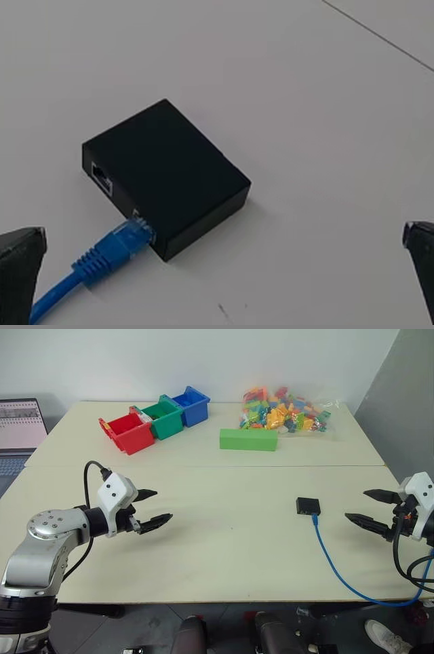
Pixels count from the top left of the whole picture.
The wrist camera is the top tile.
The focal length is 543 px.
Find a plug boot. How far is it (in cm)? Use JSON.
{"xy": [108, 251], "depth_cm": 18.5}
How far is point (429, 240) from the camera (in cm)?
9.5
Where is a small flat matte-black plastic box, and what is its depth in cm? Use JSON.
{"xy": [167, 194], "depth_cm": 19.4}
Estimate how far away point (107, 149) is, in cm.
20.0
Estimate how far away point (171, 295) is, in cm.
19.1
